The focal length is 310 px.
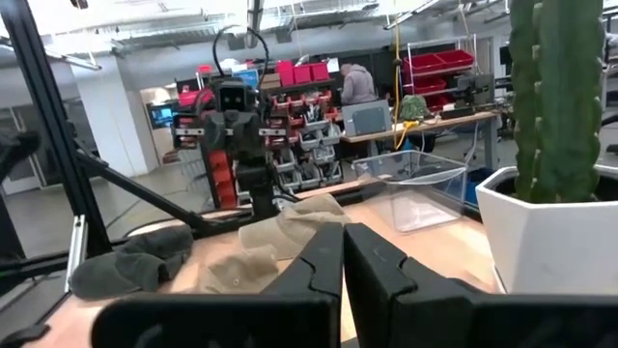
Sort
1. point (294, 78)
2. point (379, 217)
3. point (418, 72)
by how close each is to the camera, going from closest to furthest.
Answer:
point (379, 217) → point (294, 78) → point (418, 72)

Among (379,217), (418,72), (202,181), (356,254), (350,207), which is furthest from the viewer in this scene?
(418,72)

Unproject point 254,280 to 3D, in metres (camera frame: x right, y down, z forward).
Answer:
(-0.081, 0.150, 0.447)

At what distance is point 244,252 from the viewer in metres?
0.458

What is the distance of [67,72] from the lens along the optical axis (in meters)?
4.555

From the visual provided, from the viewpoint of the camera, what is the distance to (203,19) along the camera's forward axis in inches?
180.30

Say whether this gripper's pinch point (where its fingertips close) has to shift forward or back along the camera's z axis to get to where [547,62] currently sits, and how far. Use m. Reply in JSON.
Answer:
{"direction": "forward", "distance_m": 0.161}

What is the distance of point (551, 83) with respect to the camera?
273 millimetres

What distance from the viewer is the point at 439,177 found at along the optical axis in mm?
552

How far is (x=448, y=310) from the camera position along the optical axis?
4.0cm

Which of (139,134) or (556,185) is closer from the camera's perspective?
(556,185)

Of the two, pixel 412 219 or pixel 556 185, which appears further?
pixel 412 219

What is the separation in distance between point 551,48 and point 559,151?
0.299 ft

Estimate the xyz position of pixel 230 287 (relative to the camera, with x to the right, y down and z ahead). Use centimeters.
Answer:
(-10.8, 15.0, 41.8)

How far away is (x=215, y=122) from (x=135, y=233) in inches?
19.03

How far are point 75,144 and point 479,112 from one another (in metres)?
2.960

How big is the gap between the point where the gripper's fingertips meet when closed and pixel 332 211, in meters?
0.520

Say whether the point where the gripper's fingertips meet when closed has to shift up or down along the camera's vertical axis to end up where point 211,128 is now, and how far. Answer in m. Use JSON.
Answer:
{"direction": "up", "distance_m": 0.091}

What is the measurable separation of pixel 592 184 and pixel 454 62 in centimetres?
522.2

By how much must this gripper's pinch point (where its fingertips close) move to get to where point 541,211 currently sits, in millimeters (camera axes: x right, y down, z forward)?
(189, 12, 159)

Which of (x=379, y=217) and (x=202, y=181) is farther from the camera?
(x=202, y=181)

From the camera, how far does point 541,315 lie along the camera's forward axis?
0.116 feet

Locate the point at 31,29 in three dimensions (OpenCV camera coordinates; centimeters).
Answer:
(-51.5, -26.9, 57.2)

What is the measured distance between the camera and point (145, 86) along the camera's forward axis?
15.879 ft

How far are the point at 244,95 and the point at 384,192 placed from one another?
30.8 cm

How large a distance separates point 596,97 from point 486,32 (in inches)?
229.48

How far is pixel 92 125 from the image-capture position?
4692mm
